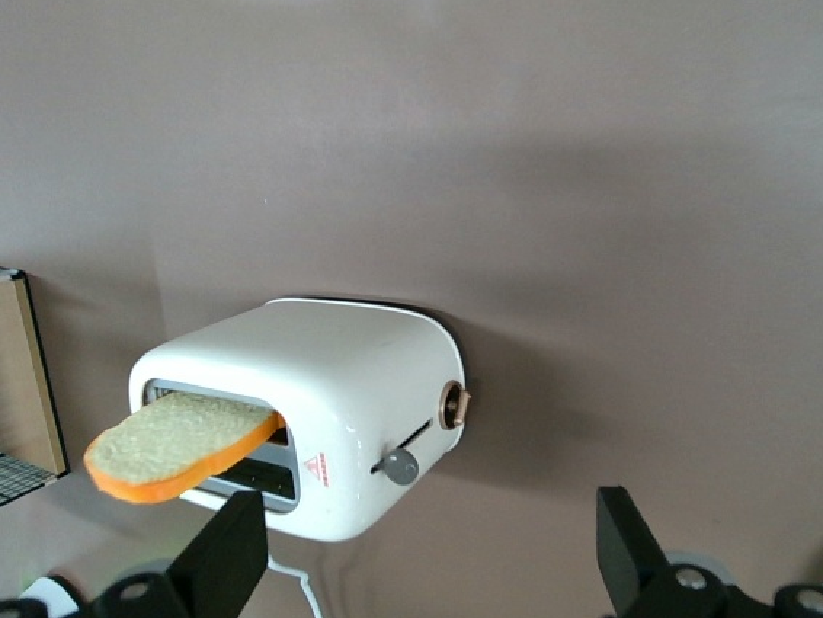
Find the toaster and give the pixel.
336,378

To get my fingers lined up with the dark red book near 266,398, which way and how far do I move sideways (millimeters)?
Not visible.

